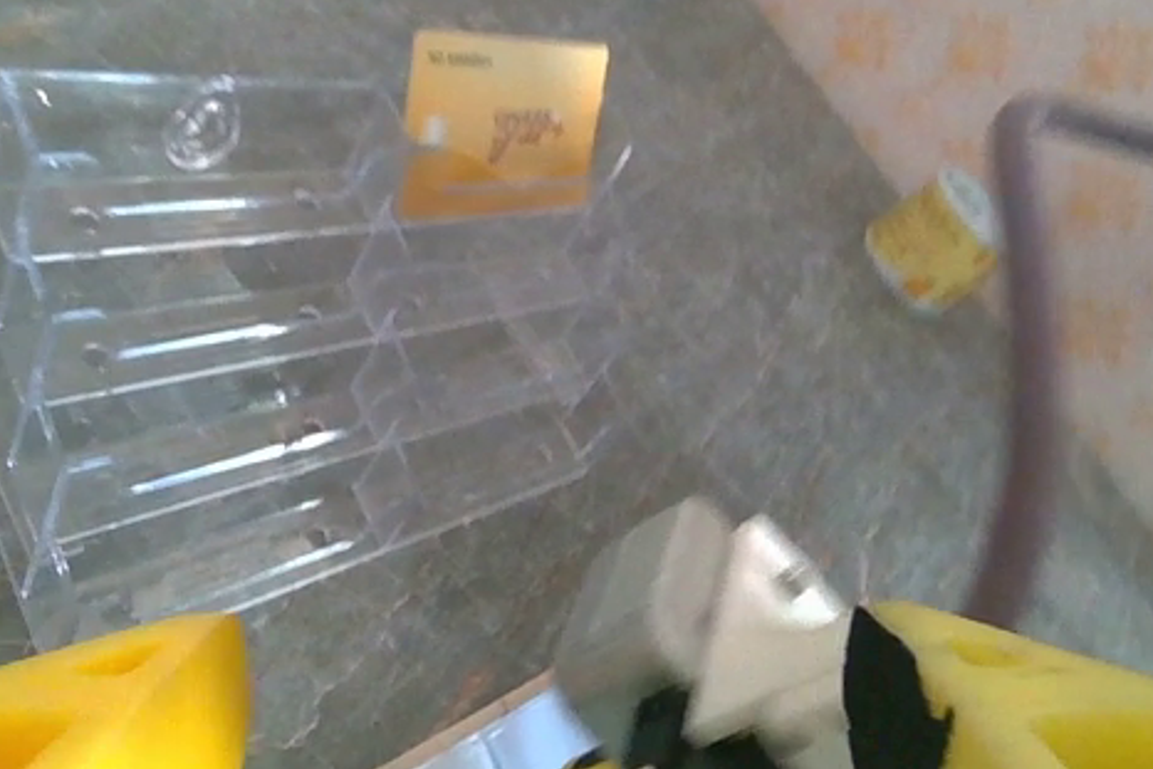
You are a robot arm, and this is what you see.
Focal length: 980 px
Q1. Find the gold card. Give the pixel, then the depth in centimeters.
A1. column 505, row 127, 31 cm

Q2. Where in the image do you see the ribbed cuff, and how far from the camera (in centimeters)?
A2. There isn't a ribbed cuff in this view.

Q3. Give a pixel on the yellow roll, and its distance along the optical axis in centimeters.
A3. column 931, row 238, 60 cm

